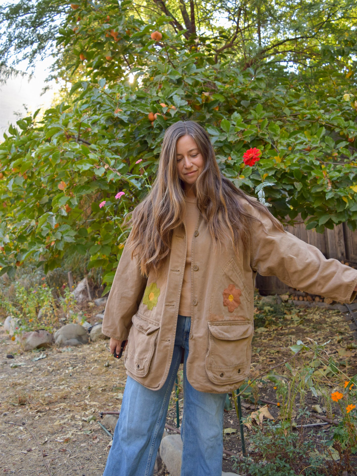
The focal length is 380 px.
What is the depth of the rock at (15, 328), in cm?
480.1
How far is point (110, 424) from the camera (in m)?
2.447
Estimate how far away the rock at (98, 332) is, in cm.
454.7
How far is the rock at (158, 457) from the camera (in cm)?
200.6
